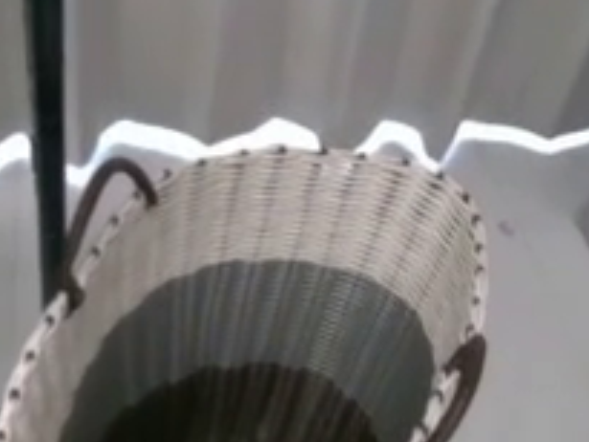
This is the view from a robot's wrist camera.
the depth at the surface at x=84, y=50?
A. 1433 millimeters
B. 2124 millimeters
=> A.
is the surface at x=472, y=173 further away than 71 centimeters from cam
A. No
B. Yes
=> B.
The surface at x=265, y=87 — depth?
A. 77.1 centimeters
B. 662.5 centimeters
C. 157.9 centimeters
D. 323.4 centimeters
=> C.
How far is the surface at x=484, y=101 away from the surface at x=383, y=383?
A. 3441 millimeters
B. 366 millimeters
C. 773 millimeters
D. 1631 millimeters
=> C.
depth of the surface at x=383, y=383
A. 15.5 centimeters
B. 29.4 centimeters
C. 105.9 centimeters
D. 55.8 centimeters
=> C.
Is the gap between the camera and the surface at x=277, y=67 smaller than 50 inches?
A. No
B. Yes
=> A.
